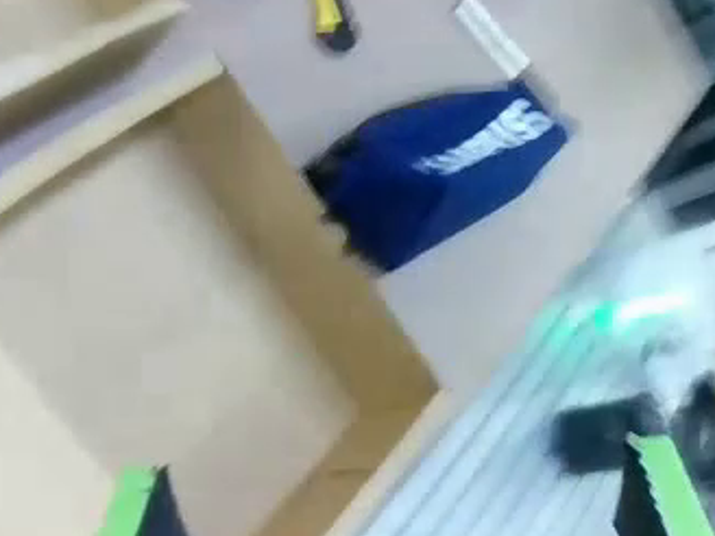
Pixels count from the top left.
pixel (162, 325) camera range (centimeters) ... 44.3
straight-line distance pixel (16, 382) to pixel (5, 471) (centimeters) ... 3.8
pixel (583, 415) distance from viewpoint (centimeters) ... 84.0
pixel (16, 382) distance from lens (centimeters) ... 30.6
